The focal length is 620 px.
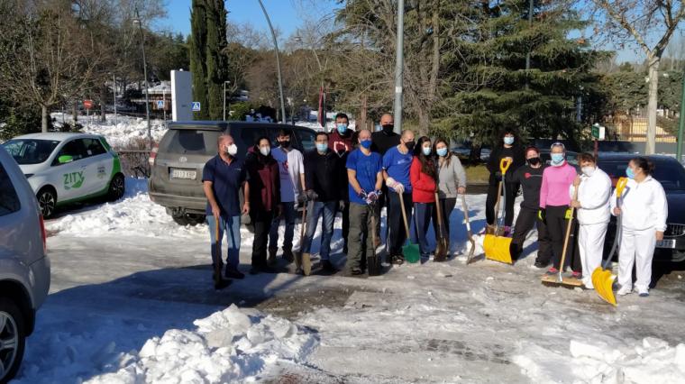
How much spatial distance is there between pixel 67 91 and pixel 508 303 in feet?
64.1

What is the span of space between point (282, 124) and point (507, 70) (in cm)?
1625

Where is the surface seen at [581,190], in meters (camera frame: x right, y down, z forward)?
(2.98, -0.02, 7.70)

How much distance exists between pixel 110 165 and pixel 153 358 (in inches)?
400

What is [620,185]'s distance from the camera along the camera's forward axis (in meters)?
7.48

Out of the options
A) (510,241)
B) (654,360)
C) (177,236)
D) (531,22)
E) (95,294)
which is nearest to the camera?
(654,360)

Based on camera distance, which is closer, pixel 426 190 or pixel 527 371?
pixel 527 371

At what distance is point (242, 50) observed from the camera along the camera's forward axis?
57.3m

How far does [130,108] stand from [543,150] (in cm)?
5674

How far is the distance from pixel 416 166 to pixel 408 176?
0.21 meters

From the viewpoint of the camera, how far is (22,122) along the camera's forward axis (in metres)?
25.7

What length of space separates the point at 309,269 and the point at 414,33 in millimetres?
16637

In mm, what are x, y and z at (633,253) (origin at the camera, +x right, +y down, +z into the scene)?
(3548, 754, 7539)

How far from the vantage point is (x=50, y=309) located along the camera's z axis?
6.16 meters

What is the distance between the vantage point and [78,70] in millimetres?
23594

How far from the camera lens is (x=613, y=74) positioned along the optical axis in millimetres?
52531

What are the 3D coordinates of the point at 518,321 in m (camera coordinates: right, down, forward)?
(1.80, 1.32, 6.31)

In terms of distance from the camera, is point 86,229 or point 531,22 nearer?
point 86,229

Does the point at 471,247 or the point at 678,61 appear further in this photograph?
the point at 678,61

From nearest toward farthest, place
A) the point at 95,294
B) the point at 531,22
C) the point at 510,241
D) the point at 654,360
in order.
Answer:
the point at 654,360 < the point at 95,294 < the point at 510,241 < the point at 531,22

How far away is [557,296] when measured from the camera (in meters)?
7.34

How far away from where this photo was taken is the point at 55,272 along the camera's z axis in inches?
319

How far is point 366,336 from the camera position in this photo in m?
5.78
